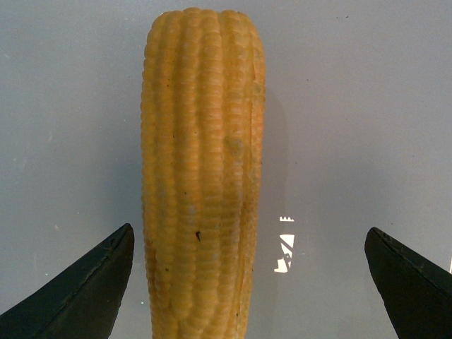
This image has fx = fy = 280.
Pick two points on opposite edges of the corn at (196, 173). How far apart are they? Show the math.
Physical size ≈ 4.6 cm
Edge pixels: (142, 173), (260, 173)
Size in pixels = 260 - 142 = 118 px
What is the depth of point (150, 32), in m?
0.104
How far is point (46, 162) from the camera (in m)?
0.158
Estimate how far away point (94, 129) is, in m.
0.155
